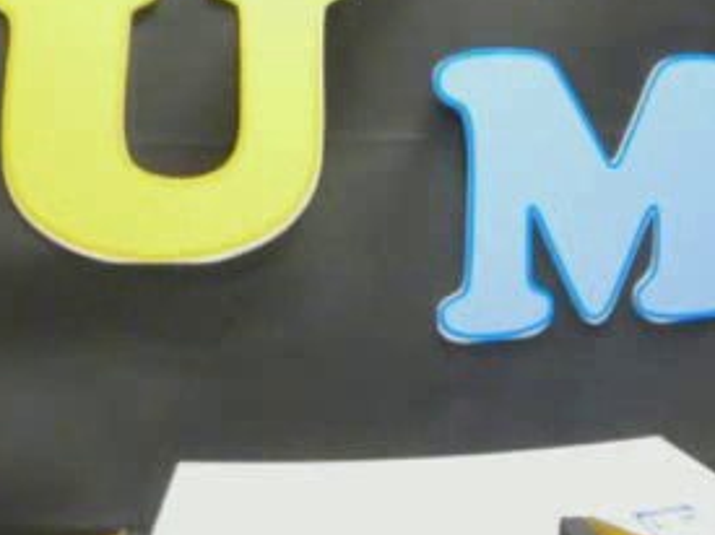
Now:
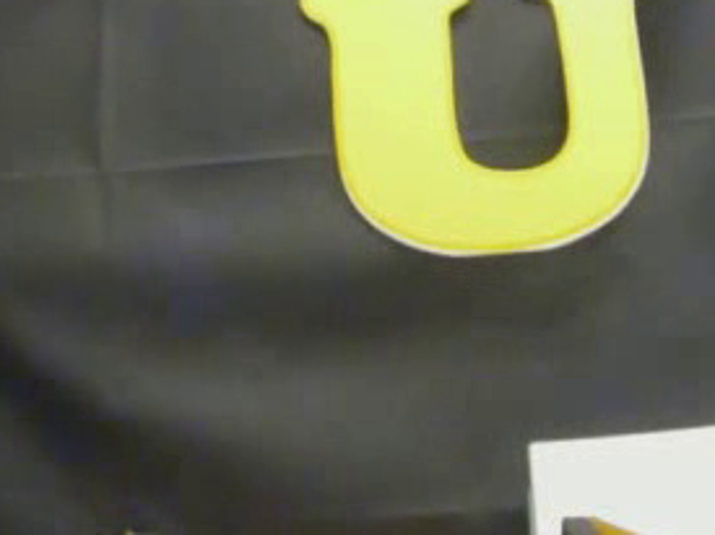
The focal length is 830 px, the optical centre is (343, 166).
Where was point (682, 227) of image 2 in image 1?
[363, 252]
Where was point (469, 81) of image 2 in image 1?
[143, 83]
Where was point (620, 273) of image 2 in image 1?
[290, 295]
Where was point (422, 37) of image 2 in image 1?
[102, 34]
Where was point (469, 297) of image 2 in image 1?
[129, 306]
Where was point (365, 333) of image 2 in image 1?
[10, 335]
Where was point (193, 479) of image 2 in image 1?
out of view
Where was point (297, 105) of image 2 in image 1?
out of view
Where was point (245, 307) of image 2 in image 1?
out of view
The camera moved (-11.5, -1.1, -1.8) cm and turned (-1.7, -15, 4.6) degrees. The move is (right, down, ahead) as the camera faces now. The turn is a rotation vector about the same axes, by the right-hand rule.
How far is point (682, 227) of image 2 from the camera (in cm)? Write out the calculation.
Match in image 1: (363, 252)
Lens distortion: too large to triangulate
Estimated depth ~ 74.6 cm
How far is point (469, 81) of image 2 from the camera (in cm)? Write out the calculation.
Match in image 1: (143, 83)
Lens distortion: too large to triangulate
Estimated depth ~ 79.0 cm
